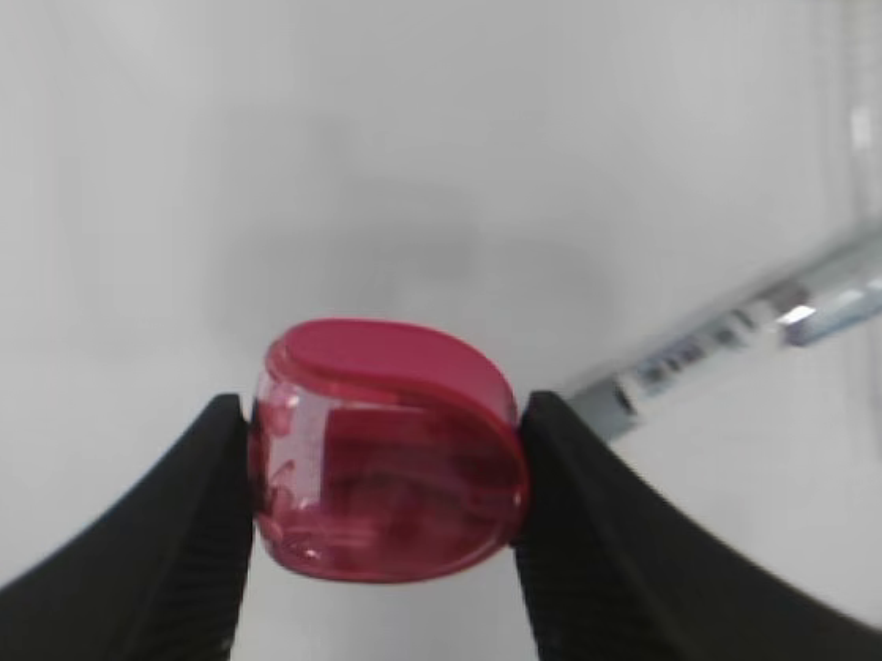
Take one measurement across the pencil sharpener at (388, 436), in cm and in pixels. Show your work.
Real size ≈ 3.9 cm
Opposite edges: (388, 322), (388, 582)
Size in the image = 582 - 322 = 260 px
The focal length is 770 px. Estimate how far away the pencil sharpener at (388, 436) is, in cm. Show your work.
Depth = focal length * real size / size in the image = 770 * 3.9 / 260 = 11.6 cm
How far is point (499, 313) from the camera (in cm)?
17.8
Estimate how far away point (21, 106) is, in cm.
17.0
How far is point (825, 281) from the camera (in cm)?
16.2
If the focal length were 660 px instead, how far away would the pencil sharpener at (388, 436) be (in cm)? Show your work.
Depth = focal length * real size / size in the image = 660 * 3.9 / 260 = 9.9 cm
